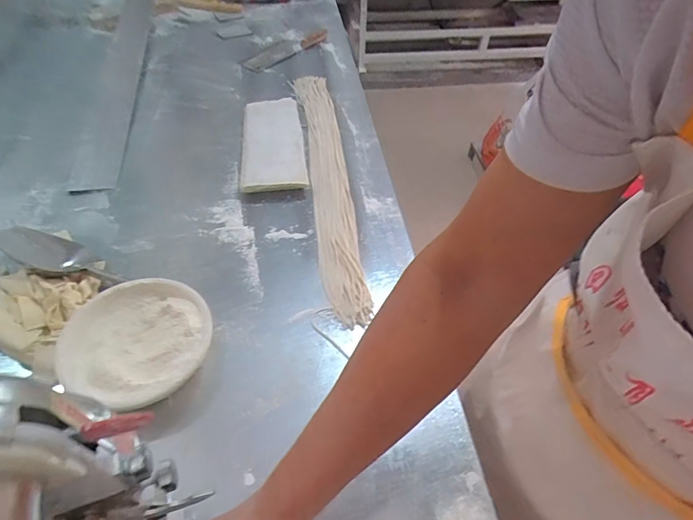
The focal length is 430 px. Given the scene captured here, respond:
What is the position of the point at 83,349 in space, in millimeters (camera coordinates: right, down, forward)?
(-361, 123, 595)

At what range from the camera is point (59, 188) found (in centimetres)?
86.5

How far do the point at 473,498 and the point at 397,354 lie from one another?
0.30 metres

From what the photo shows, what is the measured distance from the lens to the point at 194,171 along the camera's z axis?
1.08m

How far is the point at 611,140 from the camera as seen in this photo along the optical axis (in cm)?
24.7

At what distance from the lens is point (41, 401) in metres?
0.24

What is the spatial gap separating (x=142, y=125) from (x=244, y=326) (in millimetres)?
669

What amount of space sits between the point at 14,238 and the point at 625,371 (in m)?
0.85

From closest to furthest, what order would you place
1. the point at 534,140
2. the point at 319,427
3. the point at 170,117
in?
the point at 534,140 → the point at 319,427 → the point at 170,117

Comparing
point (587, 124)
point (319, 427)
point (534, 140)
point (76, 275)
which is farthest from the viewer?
point (76, 275)

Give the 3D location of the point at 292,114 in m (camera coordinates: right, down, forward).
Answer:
(-0.134, -0.359, 1.071)

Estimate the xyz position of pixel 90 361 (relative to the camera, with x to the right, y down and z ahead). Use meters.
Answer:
(-0.344, 0.136, 0.582)

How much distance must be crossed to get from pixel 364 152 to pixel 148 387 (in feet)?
2.25

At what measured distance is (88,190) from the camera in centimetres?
85.9

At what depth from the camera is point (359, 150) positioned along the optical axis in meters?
1.02

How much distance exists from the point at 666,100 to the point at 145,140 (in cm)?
111.3

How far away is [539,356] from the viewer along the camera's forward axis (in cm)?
51.5

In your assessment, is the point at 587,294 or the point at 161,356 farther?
the point at 161,356

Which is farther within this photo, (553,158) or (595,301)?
(595,301)

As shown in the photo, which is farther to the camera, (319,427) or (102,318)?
(102,318)

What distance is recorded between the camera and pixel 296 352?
2.150ft

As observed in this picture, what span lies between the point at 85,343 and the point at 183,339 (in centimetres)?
14.2

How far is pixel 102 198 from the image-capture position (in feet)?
2.78
